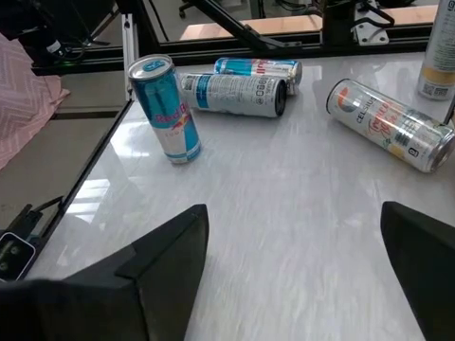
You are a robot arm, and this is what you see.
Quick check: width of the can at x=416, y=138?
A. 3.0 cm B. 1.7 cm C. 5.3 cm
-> C. 5.3 cm
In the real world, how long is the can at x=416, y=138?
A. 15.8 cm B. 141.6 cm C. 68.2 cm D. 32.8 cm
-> A. 15.8 cm
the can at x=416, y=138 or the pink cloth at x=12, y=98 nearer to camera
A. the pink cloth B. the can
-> B. the can
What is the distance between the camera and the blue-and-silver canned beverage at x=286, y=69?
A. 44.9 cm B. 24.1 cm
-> A. 44.9 cm
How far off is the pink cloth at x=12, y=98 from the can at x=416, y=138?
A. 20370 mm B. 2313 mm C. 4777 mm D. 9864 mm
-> B. 2313 mm
